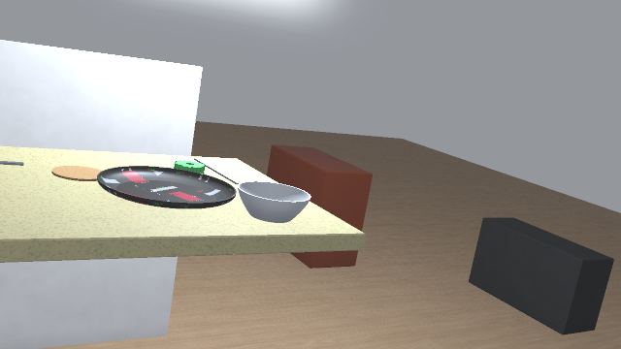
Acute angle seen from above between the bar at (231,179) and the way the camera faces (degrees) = 36
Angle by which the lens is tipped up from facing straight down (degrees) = 78
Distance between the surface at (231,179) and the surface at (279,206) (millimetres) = 275
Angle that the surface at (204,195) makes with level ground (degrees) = 1
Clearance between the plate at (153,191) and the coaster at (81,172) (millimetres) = 13
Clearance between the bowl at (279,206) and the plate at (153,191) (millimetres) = 13
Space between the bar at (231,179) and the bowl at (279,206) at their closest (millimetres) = 140
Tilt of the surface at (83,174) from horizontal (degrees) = 1
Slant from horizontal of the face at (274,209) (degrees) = 61
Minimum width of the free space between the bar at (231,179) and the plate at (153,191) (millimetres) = 68
